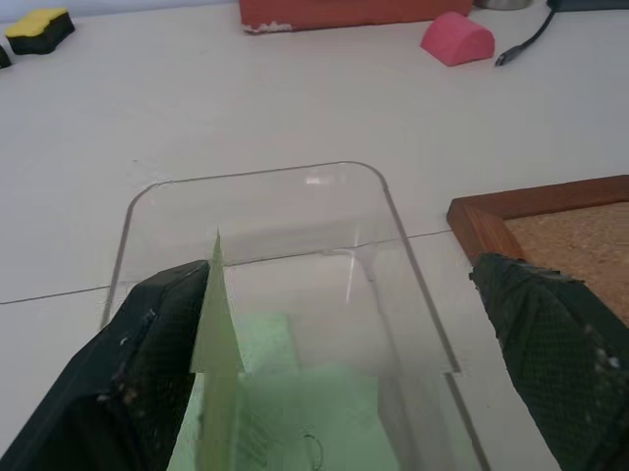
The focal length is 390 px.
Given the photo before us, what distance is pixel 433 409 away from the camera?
6.20 inches

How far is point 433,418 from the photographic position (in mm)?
155

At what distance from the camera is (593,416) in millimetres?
61

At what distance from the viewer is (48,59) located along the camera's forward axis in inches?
16.21

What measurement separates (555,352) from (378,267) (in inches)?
5.66

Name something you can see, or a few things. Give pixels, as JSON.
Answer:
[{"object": "green note", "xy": [218, 364]}]

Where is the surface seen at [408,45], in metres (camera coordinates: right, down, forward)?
(0.096, -0.202, 0.398)

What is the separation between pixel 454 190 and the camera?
243mm

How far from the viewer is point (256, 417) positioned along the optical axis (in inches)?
5.91

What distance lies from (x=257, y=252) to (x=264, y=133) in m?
0.121

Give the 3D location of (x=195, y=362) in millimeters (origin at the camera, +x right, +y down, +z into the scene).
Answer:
(-27, 28, 87)

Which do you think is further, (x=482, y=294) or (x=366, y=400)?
(x=366, y=400)

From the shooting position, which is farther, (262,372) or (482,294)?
(262,372)

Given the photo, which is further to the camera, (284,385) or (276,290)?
(276,290)

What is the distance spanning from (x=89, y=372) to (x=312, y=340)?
13.1 cm

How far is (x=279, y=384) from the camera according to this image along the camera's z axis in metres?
0.160

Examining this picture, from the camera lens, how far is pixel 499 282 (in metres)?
0.089

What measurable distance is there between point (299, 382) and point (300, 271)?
0.219 feet
